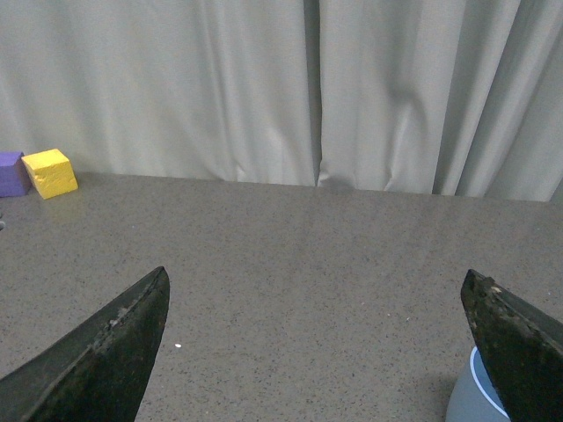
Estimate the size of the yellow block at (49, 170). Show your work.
Actual size ≈ 8.0 cm
Endpoints: (43, 151), (57, 194)
Size in pixels = sqrt((57 - 43)^2 + (194 - 151)^2) = 45 px
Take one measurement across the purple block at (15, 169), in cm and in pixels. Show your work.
Actual size ≈ 7.7 cm
Endpoints: (15, 151), (15, 195)
Size in pixels = 195 - 151 = 44 px
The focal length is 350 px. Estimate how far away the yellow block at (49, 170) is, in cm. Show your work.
Depth = focal length * actual size / size in pixels = 350 * 8.0 / 45 = 62.2 cm
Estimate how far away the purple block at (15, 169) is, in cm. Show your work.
Depth = focal length * actual size / size in pixels = 350 * 7.7 / 44 = 61.2 cm
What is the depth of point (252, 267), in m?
0.49
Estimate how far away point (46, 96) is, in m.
0.61
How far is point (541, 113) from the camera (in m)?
0.62
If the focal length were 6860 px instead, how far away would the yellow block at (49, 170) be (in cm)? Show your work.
Depth = focal length * actual size / size in pixels = 6860 * 8.0 / 45 = 1219.6 cm
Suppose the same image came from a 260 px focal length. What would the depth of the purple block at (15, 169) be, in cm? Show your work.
Depth = focal length * actual size / size in pixels = 260 * 7.7 / 44 = 45.5 cm
